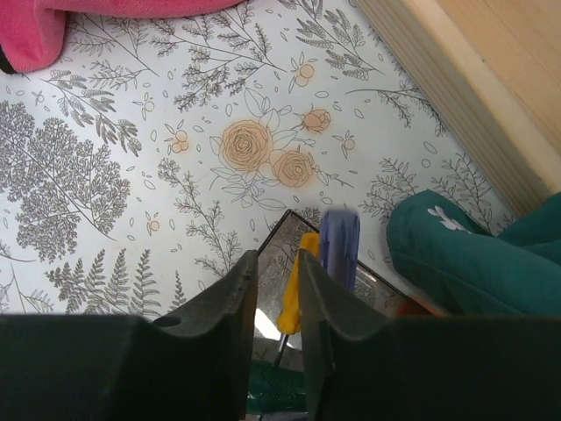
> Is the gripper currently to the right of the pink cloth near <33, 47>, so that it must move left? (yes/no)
Yes
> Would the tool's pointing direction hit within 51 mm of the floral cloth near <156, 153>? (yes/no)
No
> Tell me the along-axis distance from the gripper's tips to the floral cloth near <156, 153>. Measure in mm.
Around 126 mm
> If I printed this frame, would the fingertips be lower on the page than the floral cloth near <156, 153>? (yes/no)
Yes
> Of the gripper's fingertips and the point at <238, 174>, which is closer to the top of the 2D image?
The point at <238, 174>
